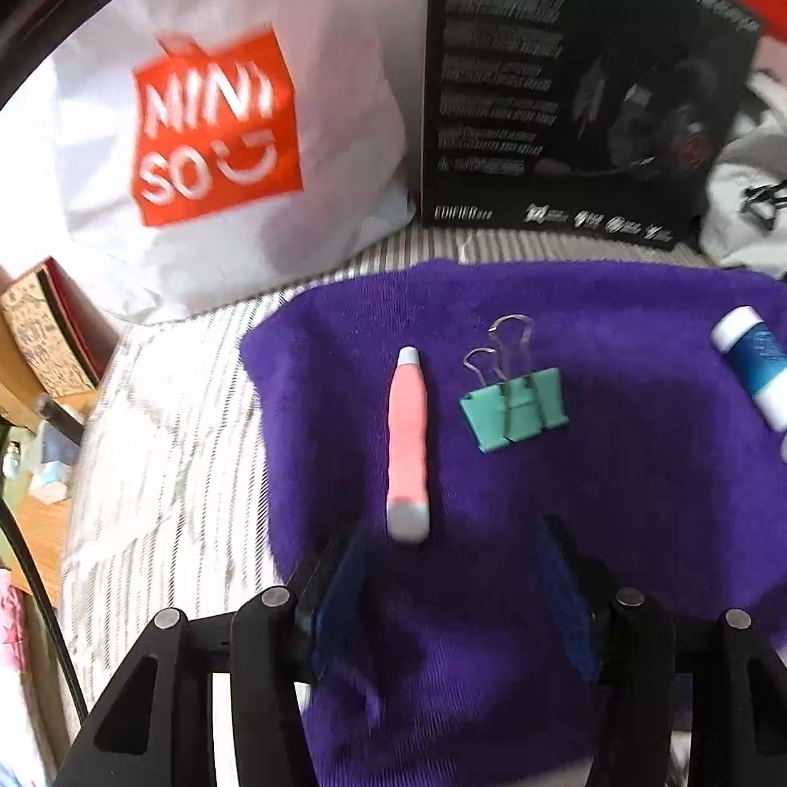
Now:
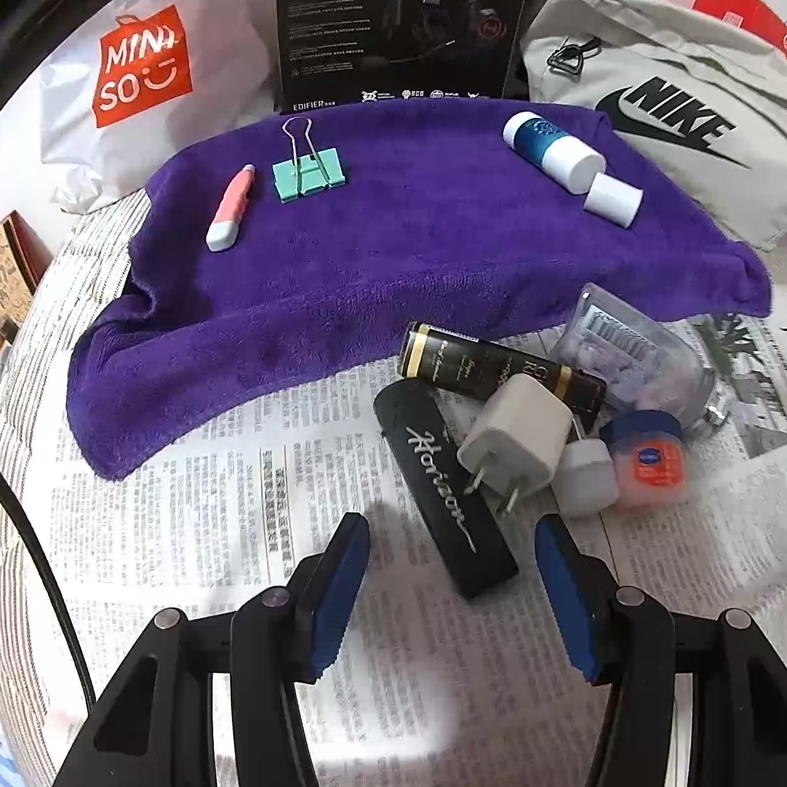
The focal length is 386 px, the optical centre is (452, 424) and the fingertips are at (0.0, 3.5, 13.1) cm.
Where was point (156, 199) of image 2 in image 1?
[275, 410]
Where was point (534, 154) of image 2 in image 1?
[749, 379]
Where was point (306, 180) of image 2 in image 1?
[517, 422]
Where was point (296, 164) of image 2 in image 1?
[505, 393]
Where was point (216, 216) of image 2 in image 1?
[390, 477]
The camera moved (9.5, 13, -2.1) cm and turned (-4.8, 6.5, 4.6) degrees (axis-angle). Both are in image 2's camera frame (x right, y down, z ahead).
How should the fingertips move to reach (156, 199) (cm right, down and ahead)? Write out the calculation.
Match in image 1: (275, 410)
Lens distortion: too large to triangulate
Estimated depth ≈ 14.7 cm
Right of the camera ≈ -17.5 cm
Down from the camera ≈ -13.3 cm
From the fingertips = (right, down, depth) − fingertips = (-17.5, -13.3, 14.7) − (0.0, 3.5, 13.1) = (-17.5, -16.8, 1.6) cm
Between the fingers? no
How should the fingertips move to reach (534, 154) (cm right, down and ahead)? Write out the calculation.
Match in image 1: (749, 379)
Lens distortion: too large to triangulate
Estimated depth ≈ 21.1 cm
Right of the camera ≈ 5.6 cm
Down from the camera ≈ -18.4 cm
From the fingertips = (right, down, depth) − fingertips = (5.6, -18.4, 21.1) − (0.0, 3.5, 13.1) = (5.6, -21.9, 8.0) cm
Between the fingers? no
